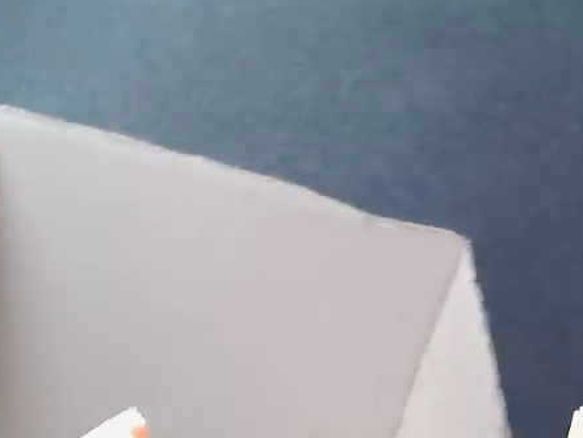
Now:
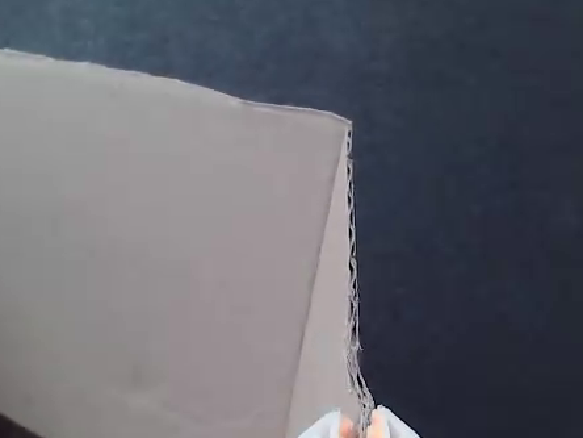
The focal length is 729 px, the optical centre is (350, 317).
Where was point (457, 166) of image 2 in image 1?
[506, 244]
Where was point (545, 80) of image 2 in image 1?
out of view
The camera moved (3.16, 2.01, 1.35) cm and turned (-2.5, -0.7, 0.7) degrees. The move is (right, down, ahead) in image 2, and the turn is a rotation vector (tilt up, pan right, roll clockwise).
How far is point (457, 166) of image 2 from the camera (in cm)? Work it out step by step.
In image 1: (506, 244)
Lens distortion: small
With the camera's turn undone = (506, 244) rotated by (2.5, 0.7, -0.7) degrees = (515, 209)
Disparity in x = 515 - 457 = 58 px
Pixels from centre = 515 - 350 = 165 px
Depth = (focal length * move right - pixels from centre * move ahead) / disparity = (729 * 3.16 - 165 * 1.35) / 58 = (2303.64 - 222.75) / 58 = 2080.89 / 58 = 35.9 cm
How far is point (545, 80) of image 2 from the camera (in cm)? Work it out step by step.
In image 1: out of view, so can't triangulate
Depth by eye ≈ 37.3 cm
